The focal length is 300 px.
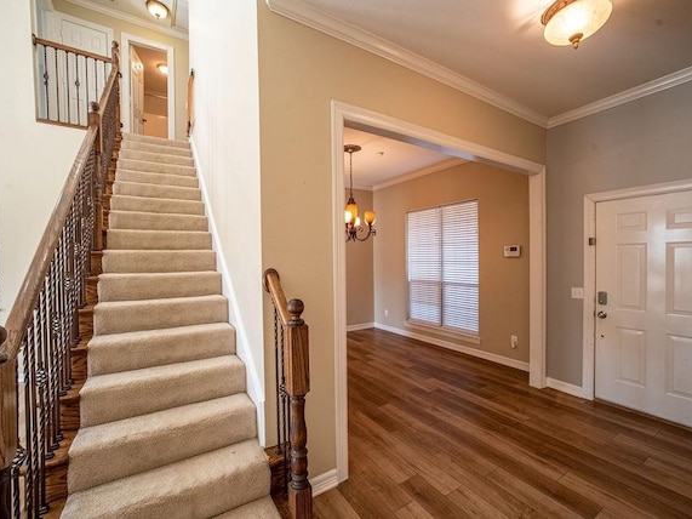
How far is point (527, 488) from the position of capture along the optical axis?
1.89 meters

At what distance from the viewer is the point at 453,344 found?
477 cm

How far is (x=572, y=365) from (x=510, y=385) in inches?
25.4

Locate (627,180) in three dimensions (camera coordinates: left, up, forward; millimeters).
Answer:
(-2609, 737, 2806)

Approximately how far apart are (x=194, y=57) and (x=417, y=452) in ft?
17.7

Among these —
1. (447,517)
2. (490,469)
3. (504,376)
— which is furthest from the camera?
(504,376)

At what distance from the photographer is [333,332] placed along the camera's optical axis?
1.90m

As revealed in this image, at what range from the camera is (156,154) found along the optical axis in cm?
385

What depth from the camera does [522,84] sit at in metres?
2.61

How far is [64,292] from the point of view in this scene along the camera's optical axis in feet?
5.60

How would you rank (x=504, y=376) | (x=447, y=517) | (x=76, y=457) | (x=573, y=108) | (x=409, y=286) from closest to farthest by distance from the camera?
(x=76, y=457) < (x=447, y=517) < (x=573, y=108) < (x=504, y=376) < (x=409, y=286)

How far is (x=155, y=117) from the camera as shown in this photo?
23.2 feet

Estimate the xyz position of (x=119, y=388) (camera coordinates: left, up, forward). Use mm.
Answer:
(1263, -719, 1666)

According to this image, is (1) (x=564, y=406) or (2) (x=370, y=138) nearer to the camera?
(1) (x=564, y=406)

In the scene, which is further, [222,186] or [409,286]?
[409,286]

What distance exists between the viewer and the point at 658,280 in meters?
2.65

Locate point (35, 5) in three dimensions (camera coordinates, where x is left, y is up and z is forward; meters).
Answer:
(3.78, 3.09, 3.64)

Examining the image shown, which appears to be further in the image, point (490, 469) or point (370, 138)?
point (370, 138)

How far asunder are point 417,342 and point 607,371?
263cm

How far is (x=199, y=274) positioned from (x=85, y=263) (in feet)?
2.47

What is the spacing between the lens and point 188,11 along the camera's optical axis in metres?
4.69

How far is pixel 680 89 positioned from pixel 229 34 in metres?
3.69

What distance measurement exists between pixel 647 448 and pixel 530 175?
2.60m
